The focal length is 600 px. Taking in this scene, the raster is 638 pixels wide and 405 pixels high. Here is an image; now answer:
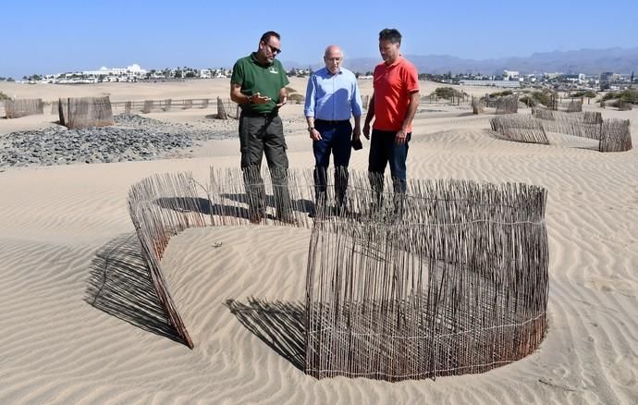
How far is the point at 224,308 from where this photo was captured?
13.9 feet

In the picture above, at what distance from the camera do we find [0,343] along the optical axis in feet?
12.9

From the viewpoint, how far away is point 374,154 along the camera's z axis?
6.20 m

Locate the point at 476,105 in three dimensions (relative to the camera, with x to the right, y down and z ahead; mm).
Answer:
(7014, -4299, 26641)

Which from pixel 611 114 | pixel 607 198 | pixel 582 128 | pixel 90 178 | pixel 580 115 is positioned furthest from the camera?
pixel 611 114

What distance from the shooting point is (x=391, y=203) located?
486 centimetres

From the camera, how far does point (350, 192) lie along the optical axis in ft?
19.2

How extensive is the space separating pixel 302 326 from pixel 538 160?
852cm

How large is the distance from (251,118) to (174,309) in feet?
9.41

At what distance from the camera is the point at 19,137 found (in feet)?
57.5

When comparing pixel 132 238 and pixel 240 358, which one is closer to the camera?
pixel 240 358

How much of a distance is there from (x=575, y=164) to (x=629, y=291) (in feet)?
20.5

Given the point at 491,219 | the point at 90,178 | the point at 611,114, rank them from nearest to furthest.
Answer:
1. the point at 491,219
2. the point at 90,178
3. the point at 611,114

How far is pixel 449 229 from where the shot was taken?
12.3 ft

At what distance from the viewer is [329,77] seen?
244 inches

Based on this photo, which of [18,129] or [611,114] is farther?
[611,114]

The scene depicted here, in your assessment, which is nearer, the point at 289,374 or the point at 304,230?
the point at 289,374

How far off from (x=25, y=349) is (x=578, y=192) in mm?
7176

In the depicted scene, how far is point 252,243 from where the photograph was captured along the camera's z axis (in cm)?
505

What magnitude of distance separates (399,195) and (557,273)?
1726mm

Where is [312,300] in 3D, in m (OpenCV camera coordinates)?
(-0.04, 0.57, 3.50)

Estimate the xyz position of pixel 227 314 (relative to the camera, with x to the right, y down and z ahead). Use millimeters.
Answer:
(-633, 781, 4160)

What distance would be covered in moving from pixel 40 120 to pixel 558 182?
2039cm
